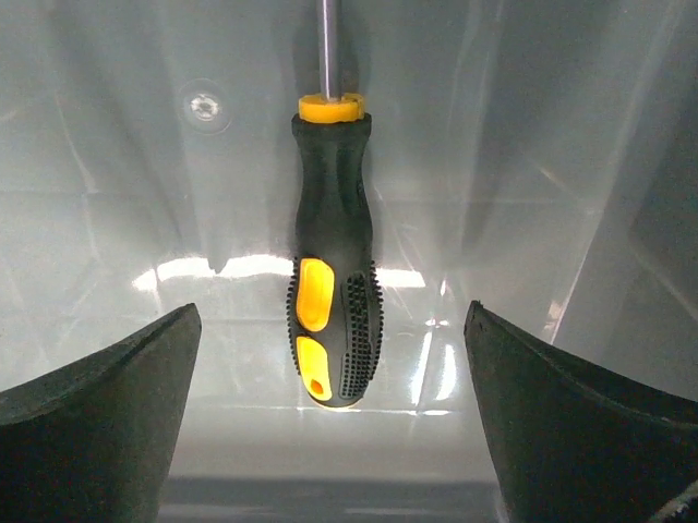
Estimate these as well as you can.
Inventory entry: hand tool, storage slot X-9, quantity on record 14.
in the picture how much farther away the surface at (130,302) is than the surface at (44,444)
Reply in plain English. About 9.8 cm further away.
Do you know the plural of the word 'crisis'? Crises
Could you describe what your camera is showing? A screwdriver with a black and yellow handle lies on a shiny grey plastic surface, with two dark gripper fingers at the lower left and right.
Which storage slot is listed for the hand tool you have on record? The listed storage slot is X-9.
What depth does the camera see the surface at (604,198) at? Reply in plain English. 15.0 cm or so.
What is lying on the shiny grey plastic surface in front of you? A screwdriver
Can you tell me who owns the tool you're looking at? I can't tell who owns it from the photo.
